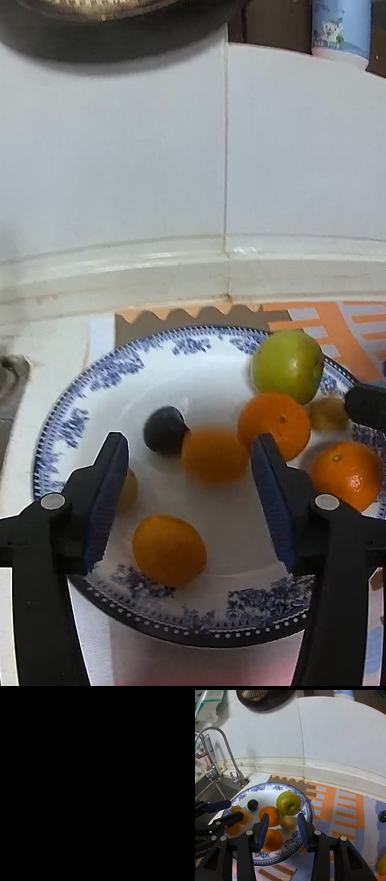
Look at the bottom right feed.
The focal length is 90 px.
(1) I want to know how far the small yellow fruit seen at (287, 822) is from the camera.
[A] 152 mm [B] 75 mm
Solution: [A] 152 mm
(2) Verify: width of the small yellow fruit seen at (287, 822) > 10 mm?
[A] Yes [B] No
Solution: [A] Yes
